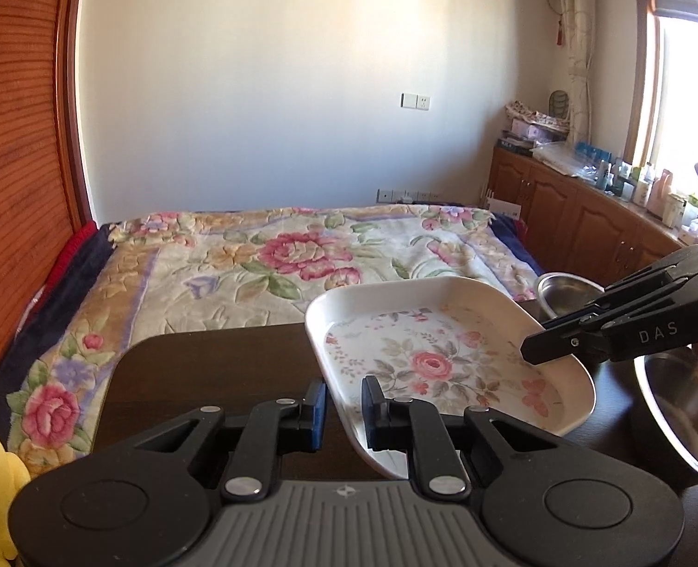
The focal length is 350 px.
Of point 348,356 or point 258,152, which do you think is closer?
point 348,356

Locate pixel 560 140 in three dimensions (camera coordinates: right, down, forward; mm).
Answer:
(1224, -855, 1600)

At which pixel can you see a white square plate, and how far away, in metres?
(438, 355), 0.193 metres

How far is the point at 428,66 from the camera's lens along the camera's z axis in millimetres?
1582

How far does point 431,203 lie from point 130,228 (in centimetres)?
164.7

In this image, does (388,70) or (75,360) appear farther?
(388,70)

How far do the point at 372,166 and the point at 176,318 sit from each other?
1477 mm

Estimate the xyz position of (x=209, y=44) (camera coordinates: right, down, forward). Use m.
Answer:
(-0.683, -1.199, 1.300)

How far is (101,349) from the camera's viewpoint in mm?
509

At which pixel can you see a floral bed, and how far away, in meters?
[252, 263], 0.869 meters

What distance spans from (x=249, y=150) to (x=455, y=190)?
1.233m

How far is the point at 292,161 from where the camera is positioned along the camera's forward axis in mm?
1734

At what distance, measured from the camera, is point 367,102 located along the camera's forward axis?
5.394 ft

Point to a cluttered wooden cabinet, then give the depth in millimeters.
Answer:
(599, 216), 1192 millimeters

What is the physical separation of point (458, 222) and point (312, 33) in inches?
47.57

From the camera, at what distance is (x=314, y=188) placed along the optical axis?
184.3 centimetres

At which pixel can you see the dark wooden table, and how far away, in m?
[206, 368], 0.238 m

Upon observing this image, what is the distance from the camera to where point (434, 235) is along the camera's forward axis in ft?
3.600

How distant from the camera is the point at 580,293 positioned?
0.303m

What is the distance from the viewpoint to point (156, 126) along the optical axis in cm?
144.8

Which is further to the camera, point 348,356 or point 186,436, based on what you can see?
point 348,356
